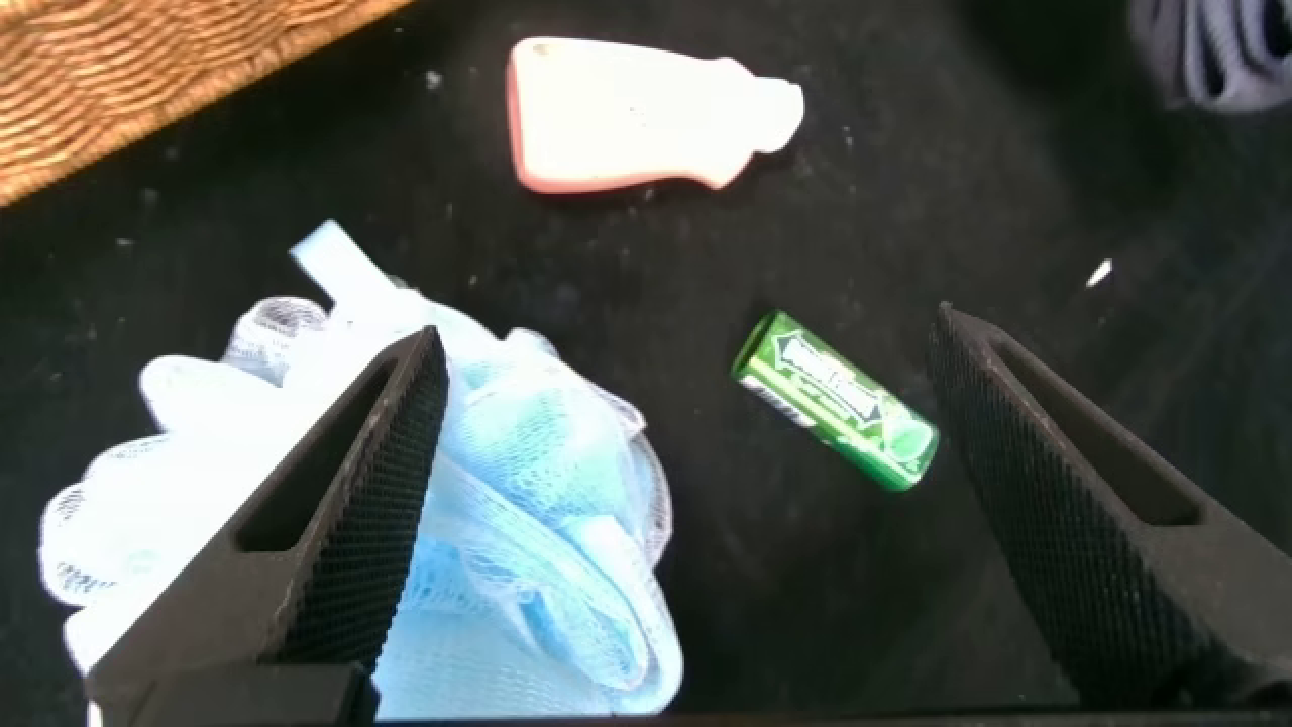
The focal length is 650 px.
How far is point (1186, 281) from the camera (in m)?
0.330
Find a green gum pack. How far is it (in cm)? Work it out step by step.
Pixel: (792, 370)
Edges: (750, 339), (928, 468)
Size in pixels = sqrt((928 - 750)^2 + (468 - 339)^2) = 220 px
Real size: about 8.4 cm
Distance = focal length * real size / size in pixels = 650 * 8.4 / 220 = 24.8 cm
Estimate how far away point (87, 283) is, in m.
0.199
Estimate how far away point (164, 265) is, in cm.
20.5
